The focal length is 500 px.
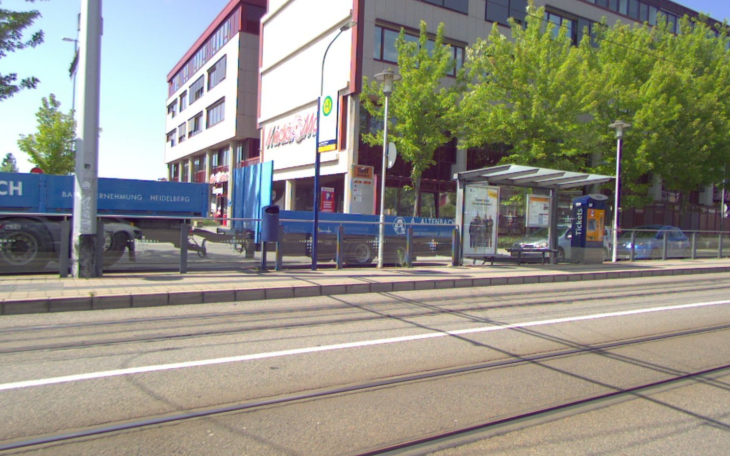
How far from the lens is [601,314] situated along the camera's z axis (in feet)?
24.4

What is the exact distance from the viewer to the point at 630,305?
27.2ft

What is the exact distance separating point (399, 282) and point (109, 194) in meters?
5.91

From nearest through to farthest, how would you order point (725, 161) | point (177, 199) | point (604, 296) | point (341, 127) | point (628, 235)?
point (604, 296)
point (177, 199)
point (628, 235)
point (341, 127)
point (725, 161)

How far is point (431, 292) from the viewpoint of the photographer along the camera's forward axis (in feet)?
29.0

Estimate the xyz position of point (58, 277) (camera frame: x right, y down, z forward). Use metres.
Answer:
(-4.97, 0.77, 7.77)

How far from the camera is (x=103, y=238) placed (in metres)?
9.63

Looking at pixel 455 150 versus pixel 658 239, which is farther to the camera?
pixel 455 150

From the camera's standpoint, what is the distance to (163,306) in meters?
6.75

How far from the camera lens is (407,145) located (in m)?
18.2

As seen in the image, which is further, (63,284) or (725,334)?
(63,284)

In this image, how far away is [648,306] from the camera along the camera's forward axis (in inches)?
322

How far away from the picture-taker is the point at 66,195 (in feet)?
29.9

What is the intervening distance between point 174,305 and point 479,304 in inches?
179

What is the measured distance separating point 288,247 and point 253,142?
3071 centimetres

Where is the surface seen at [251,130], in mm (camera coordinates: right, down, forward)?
(-9457, -7732, 40800)

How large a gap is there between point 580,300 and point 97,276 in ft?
26.4

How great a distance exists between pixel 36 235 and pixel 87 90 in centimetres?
283

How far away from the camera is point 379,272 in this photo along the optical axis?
9.73 m

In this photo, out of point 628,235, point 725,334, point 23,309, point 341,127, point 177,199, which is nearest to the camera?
point 23,309

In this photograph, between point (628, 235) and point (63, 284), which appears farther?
point (628, 235)

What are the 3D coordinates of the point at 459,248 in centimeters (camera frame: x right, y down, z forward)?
(245, 51, 1336)

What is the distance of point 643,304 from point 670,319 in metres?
0.96
